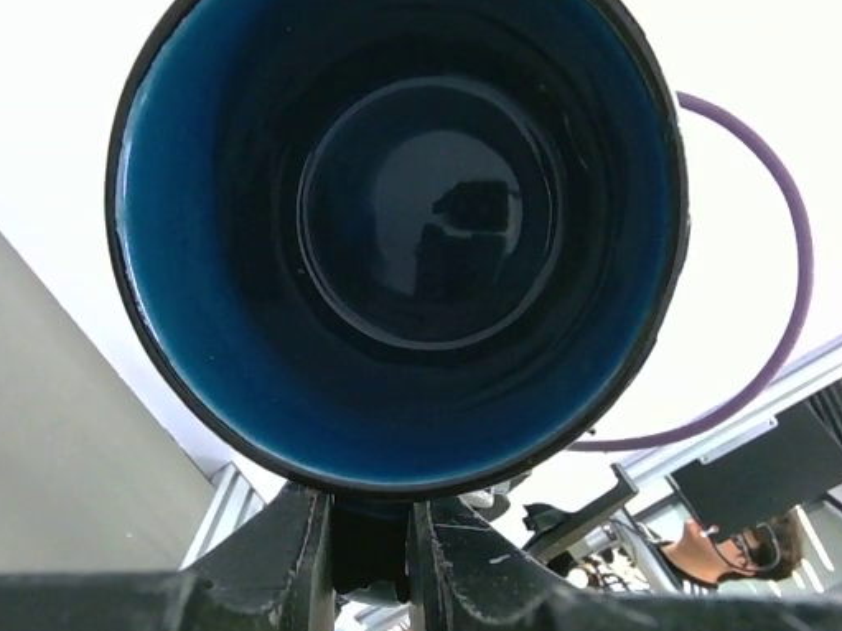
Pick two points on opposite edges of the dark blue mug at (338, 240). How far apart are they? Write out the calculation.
True size ≈ 8.7 cm
Endpoints: (111, 240), (686, 240)
Apparent size = 686 - 111 = 575 px
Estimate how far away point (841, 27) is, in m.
0.652
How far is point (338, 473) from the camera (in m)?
0.105
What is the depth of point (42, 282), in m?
0.690
